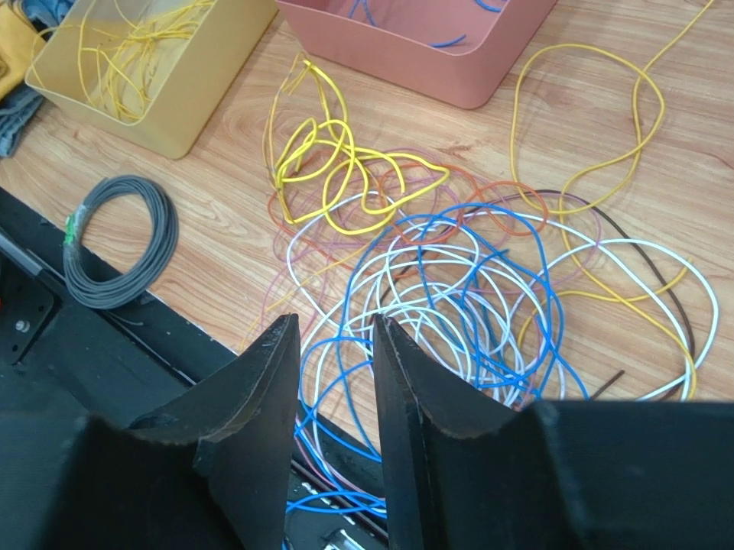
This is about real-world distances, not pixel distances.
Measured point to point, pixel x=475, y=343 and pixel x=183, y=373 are 22.4 centimeters apart.
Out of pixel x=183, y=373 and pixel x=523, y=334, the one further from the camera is pixel x=183, y=373.
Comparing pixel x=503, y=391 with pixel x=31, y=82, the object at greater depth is pixel x=31, y=82.
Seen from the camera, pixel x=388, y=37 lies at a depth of 32.6 centimeters.
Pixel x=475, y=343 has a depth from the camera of 29.2 centimeters.
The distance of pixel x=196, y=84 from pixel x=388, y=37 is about 17.6 centimeters.
